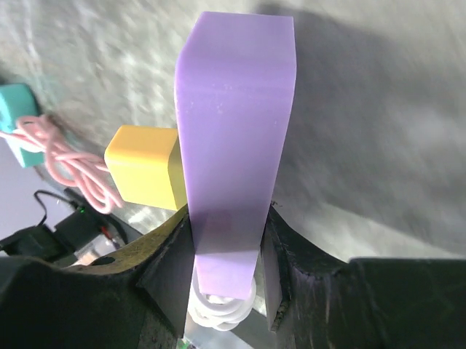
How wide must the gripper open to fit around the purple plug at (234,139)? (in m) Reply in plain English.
The estimated width of the purple plug at (234,139) is 0.029 meters.
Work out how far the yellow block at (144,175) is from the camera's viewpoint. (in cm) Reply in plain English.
The yellow block at (144,175) has a depth from the camera of 13.5 centimeters.
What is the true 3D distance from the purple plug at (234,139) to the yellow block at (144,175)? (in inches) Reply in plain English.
The real-world distance between the purple plug at (234,139) and the yellow block at (144,175) is approximately 2.8 inches.
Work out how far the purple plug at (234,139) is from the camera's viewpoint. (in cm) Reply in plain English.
The distance from the camera to the purple plug at (234,139) is 8.0 centimeters.
